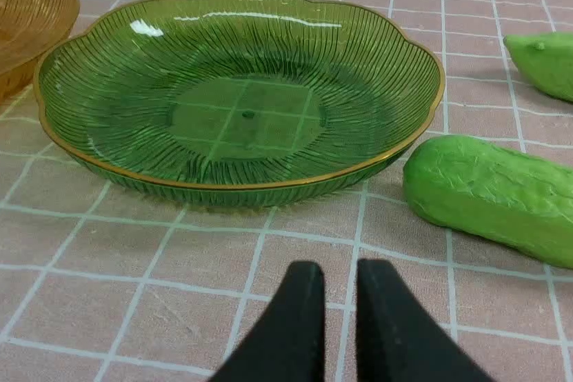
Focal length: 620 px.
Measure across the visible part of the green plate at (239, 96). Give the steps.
Real span ≈ 22.6 cm
Edges: (37, 97), (440, 97)
Apparent span = 440 − 37 = 403 px
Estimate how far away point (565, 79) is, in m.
0.43
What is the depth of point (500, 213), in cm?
29.7
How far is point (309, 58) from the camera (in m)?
0.46
